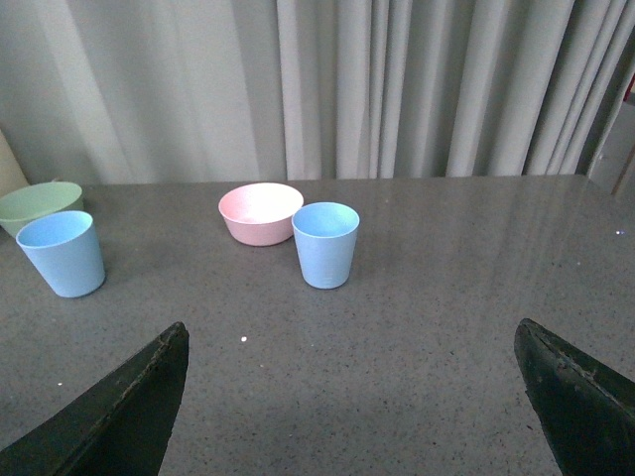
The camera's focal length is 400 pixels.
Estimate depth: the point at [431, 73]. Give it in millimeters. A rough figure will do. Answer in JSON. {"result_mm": 635}
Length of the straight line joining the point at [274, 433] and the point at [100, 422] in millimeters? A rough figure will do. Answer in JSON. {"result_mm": 285}
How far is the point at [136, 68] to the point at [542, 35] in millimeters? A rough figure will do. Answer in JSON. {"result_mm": 631}
